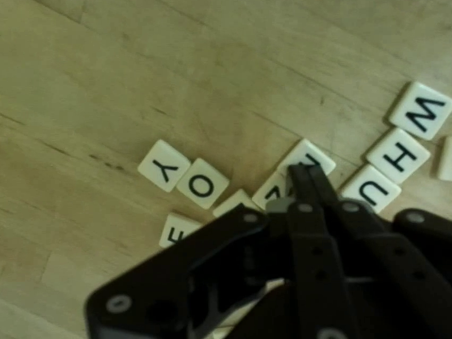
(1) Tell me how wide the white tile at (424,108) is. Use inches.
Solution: 0.8 in
